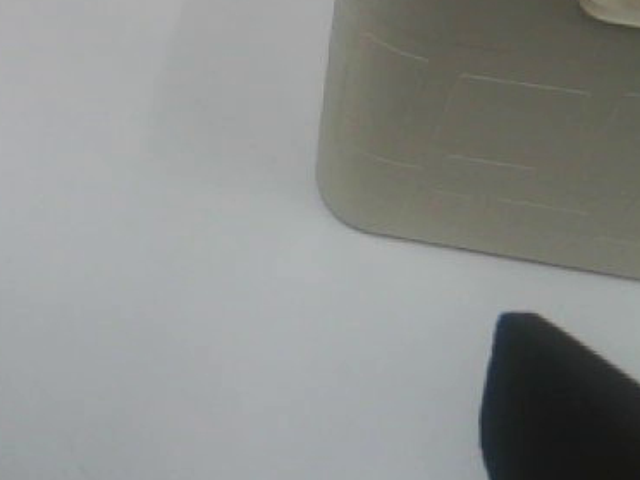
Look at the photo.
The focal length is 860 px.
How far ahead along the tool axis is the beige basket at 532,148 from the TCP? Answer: approximately 23 cm
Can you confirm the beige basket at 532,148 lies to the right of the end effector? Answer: yes
